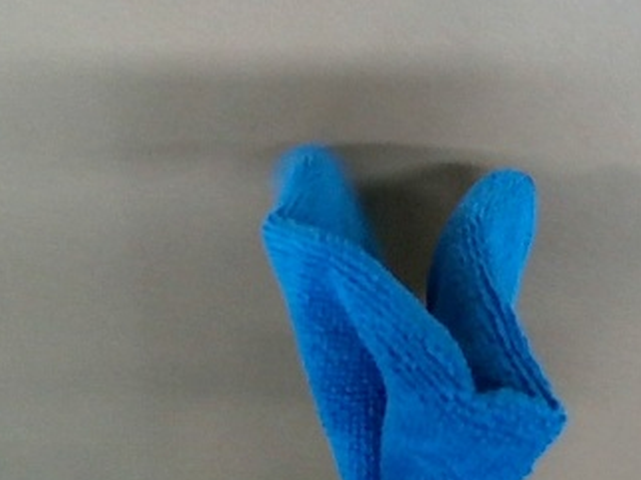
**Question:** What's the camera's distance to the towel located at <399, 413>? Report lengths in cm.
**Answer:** About 13.8 centimeters

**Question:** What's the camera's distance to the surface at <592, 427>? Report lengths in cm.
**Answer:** About 26.8 centimeters

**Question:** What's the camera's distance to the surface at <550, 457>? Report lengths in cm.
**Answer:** About 27.5 centimeters

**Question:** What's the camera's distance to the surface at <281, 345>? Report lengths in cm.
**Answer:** About 28.4 centimeters

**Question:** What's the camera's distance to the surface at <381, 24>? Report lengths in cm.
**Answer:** About 24.1 centimeters

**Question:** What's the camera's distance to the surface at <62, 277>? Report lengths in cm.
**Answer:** About 29.4 centimeters

